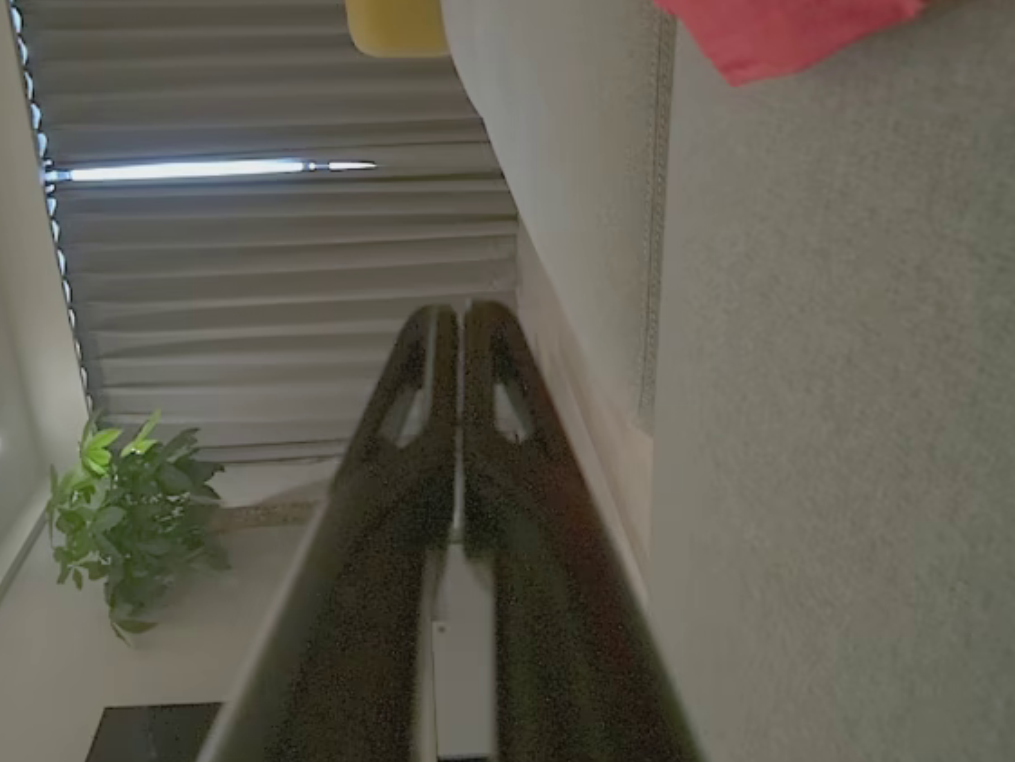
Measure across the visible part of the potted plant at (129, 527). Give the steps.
Physical size ≈ 59.5 cm
Edge pixels: (51, 536), (211, 519)
Size in the image = √((211 − 51)² + (536 − 519)²) = 161 px
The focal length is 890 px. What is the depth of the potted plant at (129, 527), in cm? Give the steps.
Distance = focal length × physical size ÷ size in the image = 890 × 59.5 ÷ 161 = 328.9 cm
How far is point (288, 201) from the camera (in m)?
3.839
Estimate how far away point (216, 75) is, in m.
3.636
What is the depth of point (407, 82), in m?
3.675
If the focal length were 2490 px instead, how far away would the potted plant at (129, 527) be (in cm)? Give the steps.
Distance = focal length × physical size ÷ size in the image = 2490 × 59.5 ÷ 161 = 920.2 cm
